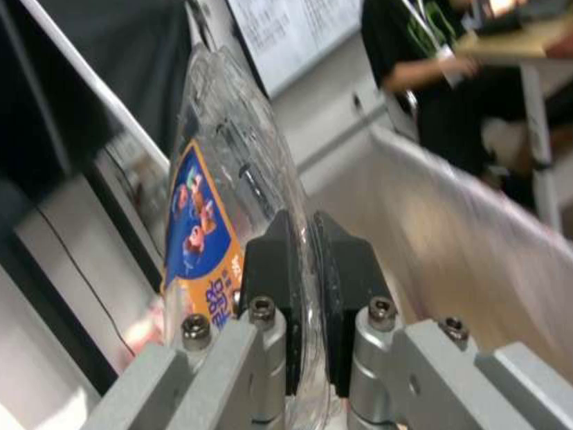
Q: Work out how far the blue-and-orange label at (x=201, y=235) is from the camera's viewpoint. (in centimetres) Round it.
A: 16 centimeters.
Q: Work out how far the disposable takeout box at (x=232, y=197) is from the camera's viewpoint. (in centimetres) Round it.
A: 16 centimeters.
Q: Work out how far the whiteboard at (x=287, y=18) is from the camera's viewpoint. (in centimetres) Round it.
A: 220 centimeters.
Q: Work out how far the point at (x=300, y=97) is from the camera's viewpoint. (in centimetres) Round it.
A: 261 centimeters.
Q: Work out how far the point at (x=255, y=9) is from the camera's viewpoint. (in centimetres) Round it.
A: 216 centimeters.
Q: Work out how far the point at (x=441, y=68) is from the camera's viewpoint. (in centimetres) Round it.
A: 146 centimeters.
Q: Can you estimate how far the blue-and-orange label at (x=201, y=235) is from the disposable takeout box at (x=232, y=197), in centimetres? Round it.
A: 2 centimeters.
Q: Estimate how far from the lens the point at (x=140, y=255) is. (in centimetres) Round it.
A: 127 centimeters.
